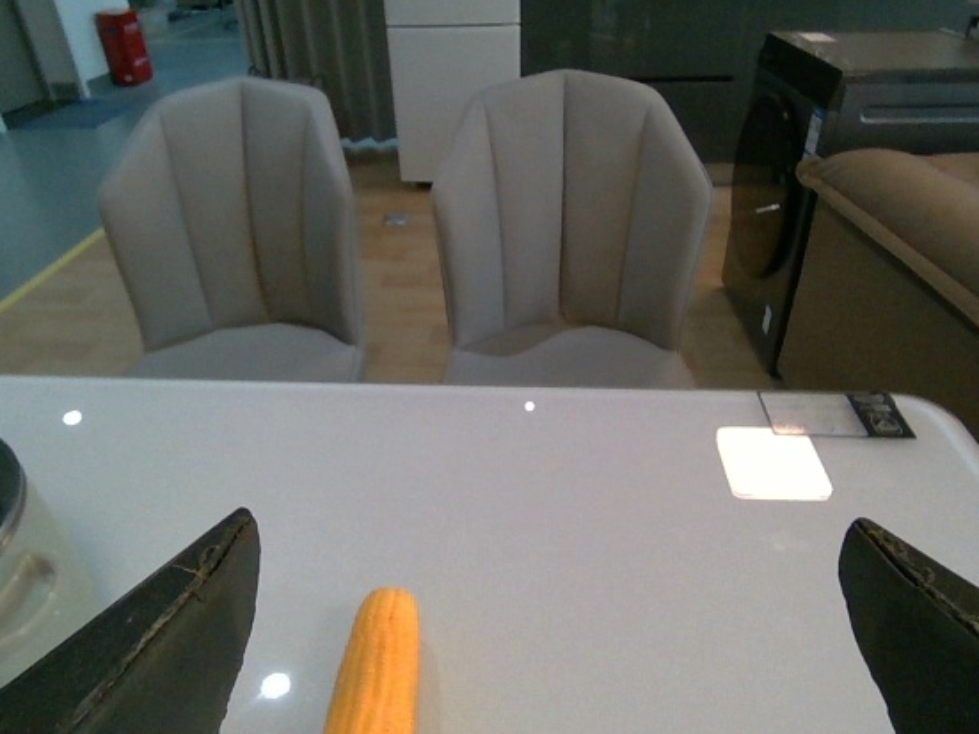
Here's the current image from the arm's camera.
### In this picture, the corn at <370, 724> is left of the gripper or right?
left

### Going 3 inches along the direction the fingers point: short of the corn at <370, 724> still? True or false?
true

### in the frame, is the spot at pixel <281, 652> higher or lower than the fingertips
lower

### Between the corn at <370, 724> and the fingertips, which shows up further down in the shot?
the corn at <370, 724>

